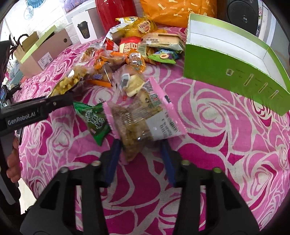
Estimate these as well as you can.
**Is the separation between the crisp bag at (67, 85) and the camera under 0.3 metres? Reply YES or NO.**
YES

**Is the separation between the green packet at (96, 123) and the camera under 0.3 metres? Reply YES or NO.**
YES

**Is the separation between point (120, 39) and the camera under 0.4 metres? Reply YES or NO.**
YES

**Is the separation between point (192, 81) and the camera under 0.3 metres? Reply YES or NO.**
YES

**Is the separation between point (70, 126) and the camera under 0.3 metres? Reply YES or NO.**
YES

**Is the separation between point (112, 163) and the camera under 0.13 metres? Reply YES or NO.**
YES

